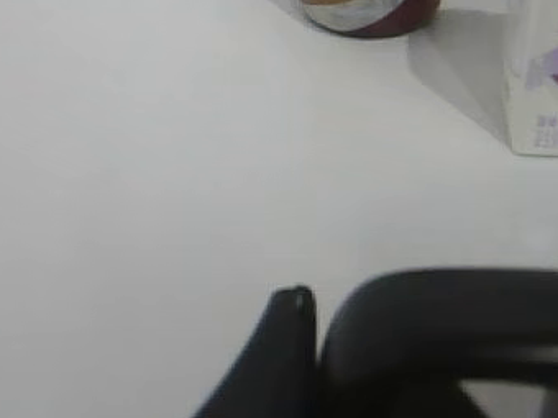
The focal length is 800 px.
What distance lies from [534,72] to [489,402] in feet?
0.305

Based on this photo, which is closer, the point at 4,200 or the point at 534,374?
the point at 534,374

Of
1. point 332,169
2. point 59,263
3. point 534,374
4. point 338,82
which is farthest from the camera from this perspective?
point 338,82

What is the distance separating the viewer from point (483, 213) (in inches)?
8.36

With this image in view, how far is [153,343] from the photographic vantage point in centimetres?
18.3

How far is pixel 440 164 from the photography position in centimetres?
23.0

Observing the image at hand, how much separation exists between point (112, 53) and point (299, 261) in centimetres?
12.8

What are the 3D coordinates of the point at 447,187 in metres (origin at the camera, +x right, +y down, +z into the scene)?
(0.047, -0.006, 0.222)

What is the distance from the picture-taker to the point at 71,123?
0.832ft

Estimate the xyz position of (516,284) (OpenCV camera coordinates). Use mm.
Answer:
(26, 8, 89)

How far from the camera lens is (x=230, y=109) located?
10.13 inches

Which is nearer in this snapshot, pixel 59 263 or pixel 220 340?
pixel 220 340

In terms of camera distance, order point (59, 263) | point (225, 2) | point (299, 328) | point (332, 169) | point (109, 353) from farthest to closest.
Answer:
point (225, 2)
point (332, 169)
point (59, 263)
point (109, 353)
point (299, 328)

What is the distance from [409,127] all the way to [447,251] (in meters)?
0.056

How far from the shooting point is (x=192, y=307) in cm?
19.1

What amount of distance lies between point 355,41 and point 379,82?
1.18 inches

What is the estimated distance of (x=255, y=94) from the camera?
26.4 centimetres

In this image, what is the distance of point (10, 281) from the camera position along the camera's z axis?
0.200 metres

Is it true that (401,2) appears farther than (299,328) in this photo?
Yes

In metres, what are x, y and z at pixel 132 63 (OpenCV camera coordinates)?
(-0.052, -0.051, 0.283)

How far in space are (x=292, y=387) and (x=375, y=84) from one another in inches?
7.37

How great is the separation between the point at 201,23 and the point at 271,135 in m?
0.082

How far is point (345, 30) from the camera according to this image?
0.288 metres
